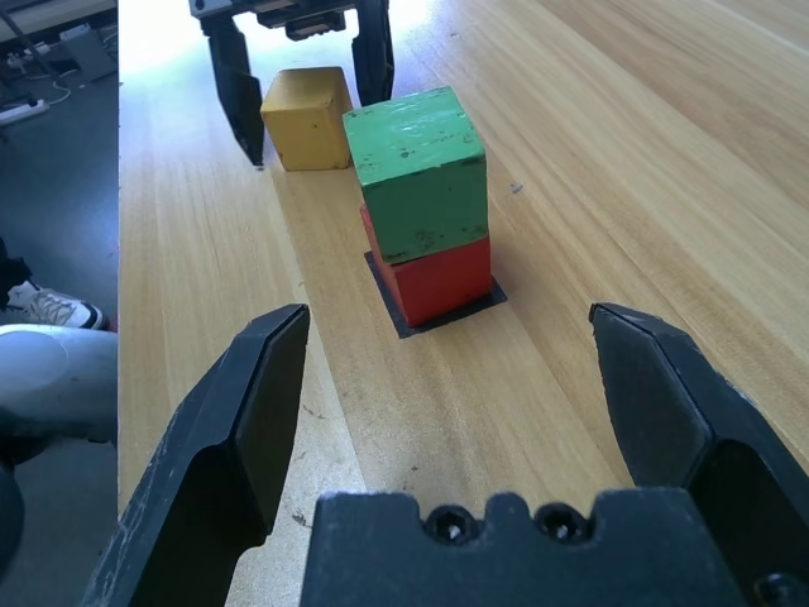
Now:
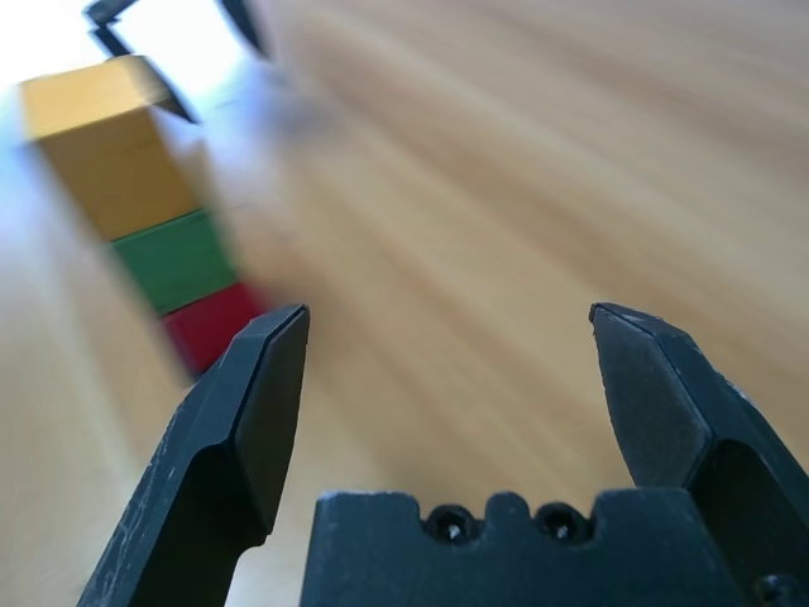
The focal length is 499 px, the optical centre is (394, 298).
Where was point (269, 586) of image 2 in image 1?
hidden
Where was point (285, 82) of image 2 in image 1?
[504, 22]
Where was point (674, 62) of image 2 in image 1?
out of view
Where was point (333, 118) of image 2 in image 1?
[558, 64]
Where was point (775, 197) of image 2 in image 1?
out of view
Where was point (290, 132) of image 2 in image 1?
[508, 78]
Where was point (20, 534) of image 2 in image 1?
hidden
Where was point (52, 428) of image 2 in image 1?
hidden
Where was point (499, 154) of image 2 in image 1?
[774, 119]
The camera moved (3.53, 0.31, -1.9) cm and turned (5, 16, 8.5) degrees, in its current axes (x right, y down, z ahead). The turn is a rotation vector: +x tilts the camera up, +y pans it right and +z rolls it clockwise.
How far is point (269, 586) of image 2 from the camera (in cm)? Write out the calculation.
Same point in image 1: hidden, so can't triangulate
Depth by eye: about 16.5 cm
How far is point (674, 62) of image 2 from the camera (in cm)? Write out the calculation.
Same point in image 1: out of view, so can't triangulate
Depth by eye: about 39.6 cm
